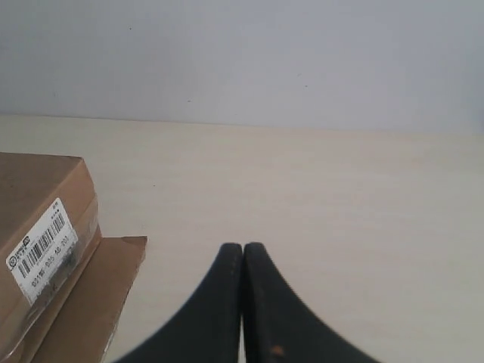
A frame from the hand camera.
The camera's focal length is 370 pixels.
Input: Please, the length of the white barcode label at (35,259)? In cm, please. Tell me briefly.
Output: 7.0 cm, roughly.
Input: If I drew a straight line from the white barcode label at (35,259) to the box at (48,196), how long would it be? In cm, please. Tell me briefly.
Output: Around 5.0 cm.
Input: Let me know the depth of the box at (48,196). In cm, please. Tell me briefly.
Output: I'd say 29.9 cm.
